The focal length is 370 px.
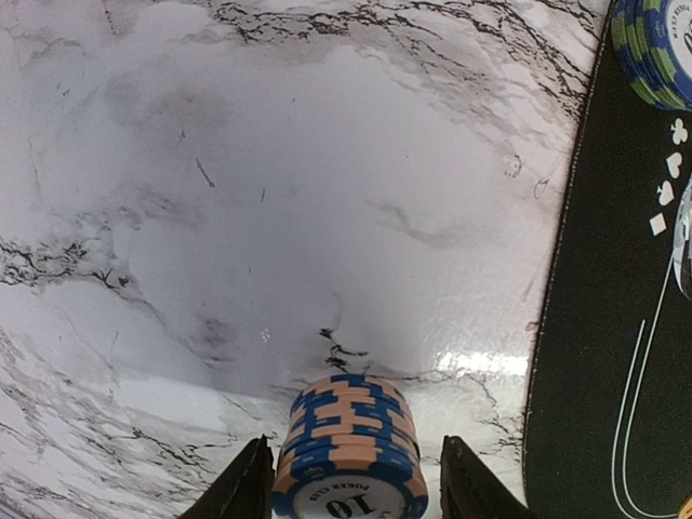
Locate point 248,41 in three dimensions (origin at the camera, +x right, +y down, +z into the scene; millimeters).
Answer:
(-27, -58, 79)

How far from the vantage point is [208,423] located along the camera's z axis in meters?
0.115

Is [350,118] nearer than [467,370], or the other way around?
[350,118]

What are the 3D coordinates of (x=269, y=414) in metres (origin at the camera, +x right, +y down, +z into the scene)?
(-0.028, 0.049, 0.113)

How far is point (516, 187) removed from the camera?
0.297 feet

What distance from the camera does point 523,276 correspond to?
0.098 meters

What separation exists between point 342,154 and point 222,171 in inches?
1.25

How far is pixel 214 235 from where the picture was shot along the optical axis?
94 millimetres

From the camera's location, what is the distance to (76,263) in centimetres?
9.7

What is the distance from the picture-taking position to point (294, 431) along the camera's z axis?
0.091 metres

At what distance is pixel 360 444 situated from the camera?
78 millimetres

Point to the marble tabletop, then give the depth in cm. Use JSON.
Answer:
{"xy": [270, 195], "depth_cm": 9.1}

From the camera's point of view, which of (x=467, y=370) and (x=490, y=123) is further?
(x=467, y=370)

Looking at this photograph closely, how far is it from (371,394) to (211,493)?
52 mm

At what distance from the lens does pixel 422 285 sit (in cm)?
9.9

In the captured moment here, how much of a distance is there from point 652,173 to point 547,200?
0.137 ft

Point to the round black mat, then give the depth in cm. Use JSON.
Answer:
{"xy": [606, 324], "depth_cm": 10.1}
